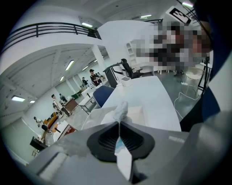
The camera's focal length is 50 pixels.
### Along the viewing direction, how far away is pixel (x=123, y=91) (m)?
about 0.66 m

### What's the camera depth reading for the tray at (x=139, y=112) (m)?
about 0.32 m

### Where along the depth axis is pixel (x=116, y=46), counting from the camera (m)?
about 2.25 m

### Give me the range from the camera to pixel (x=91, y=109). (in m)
about 1.66 m

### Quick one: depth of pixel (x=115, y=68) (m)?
about 1.95 m

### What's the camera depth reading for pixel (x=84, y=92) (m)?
about 3.78 m

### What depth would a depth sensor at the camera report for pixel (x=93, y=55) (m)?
about 3.53 m

